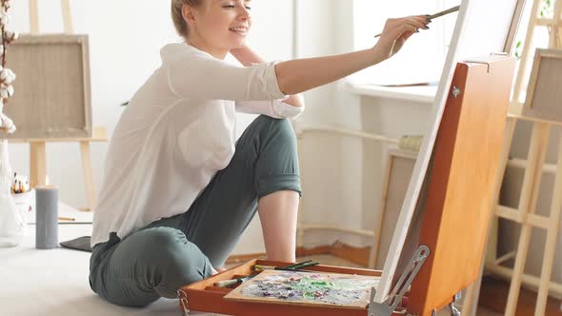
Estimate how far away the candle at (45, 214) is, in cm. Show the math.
Opposite edges: (47, 186), (47, 249)
Physical span across the line of sight ~ 19.2 cm
Apparent span = 249 - 186 = 63 px
Focal length ~ 1190 px
Distance = focal length * physical span / apparent span = 1190 * 19.2 / 63 = 362.7 cm
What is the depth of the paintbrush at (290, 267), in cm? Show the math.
Opposite edges: (252, 269), (319, 263)
Physical span across the line of sight ~ 16.1 cm
Apparent span = sqrt((319 - 252)**2 + (269 - 263)**2) = 67 px
Distance = focal length * physical span / apparent span = 1190 * 16.1 / 67 = 286.0 cm
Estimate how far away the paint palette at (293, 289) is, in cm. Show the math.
Opposite edges: (228, 292), (369, 301)
Physical span across the line of sight ~ 31.0 cm
Apparent span = sqrt((369 - 228)**2 + (301 - 292)**2) = 141 px
Distance = focal length * physical span / apparent span = 1190 * 31.0 / 141 = 261.6 cm
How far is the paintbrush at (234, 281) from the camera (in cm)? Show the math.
Opposite edges: (213, 284), (255, 275)
Physical span across the line of sight ~ 9.8 cm
Apparent span = sqrt((255 - 213)**2 + (284 - 275)**2) = 43 px
Distance = focal length * physical span / apparent span = 1190 * 9.8 / 43 = 271.2 cm
